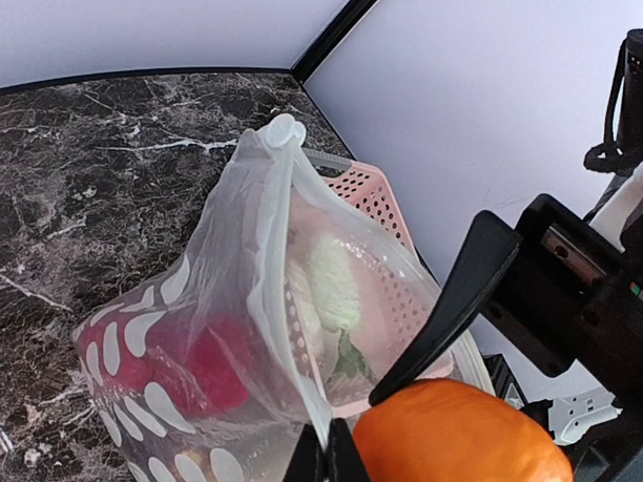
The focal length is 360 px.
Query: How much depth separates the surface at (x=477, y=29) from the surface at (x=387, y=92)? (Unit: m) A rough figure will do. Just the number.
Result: 0.14
